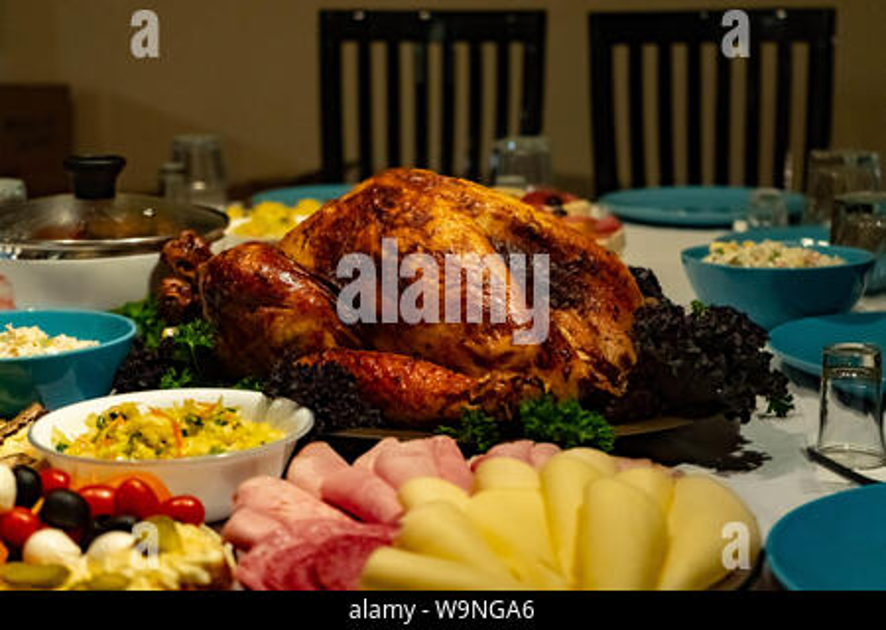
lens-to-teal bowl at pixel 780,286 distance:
1.83m.
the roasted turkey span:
0.34m.
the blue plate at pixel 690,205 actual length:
0.26m.
